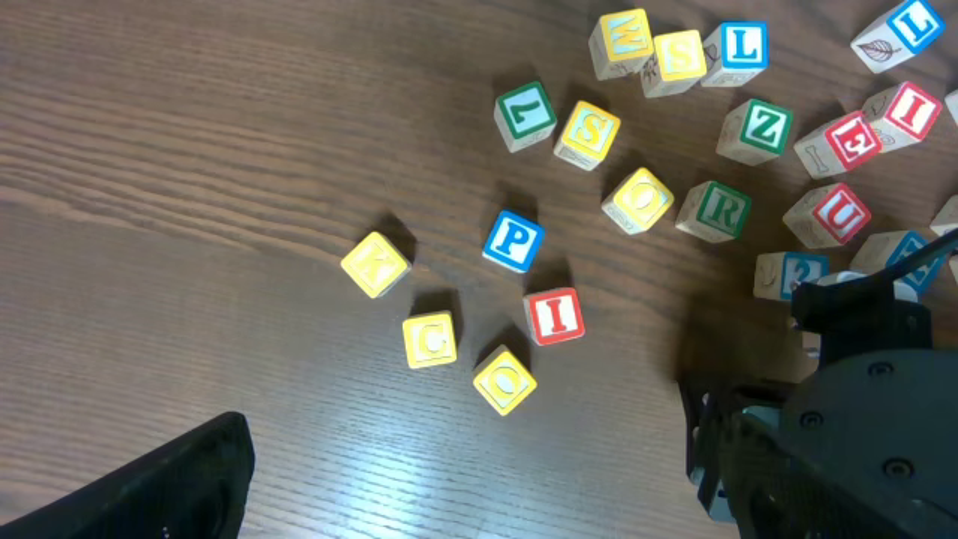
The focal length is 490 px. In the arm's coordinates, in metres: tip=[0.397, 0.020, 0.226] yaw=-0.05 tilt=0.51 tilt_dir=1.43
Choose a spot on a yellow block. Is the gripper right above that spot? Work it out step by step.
Yellow block: at (427, 330)
Spot straight below the gripper: (462, 338)
Error right in the image ≈ -0.022 m
Error up in the image ≈ 0.008 m
Image right, in the arm's axes = (cos(yaw), sin(yaw)) = (cos(-0.05), sin(-0.05)) = (0.999, -0.050)
Image up, in the arm's axes = (-sin(yaw), cos(yaw)) = (0.050, 0.999)
Move = error right · image right + error up · image up = -0.022 · (0.999, -0.050) + 0.008 · (0.050, 0.999) = (-0.022, 0.009) m
Target = tip + move = (0.397, 0.020) + (-0.022, 0.009) = (0.375, 0.029) m
Length of the move = √((-0.022)² + 0.009²) = 0.024 m
Lined up (within 0.02 m)? 0.024 ≥ 0.02, so no
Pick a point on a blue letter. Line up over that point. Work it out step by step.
Blue letter: at (517, 234)
Spot straight below the gripper: (462, 338)
Error right in the image ≈ 0.032 m
Error up in the image ≈ 0.067 m
Image right, in the arm's axes = (cos(yaw), sin(yaw)) = (cos(-0.05), sin(-0.05)) = (0.999, -0.050)
Image up, in the arm's axes = (-sin(yaw), cos(yaw)) = (0.050, 0.999)
Move = error right · image right + error up · image up = 0.032 · (0.999, -0.050) + 0.067 · (0.050, 0.999) = (0.035, 0.065) m
Target = tip + move = (0.397, 0.020) + (0.035, 0.065) = (0.432, 0.085) m
Length of the move = √(0.035² + 0.065²) = 0.074 m
Lined up already (within 0.02 m)? 0.074 ≥ 0.02, so no
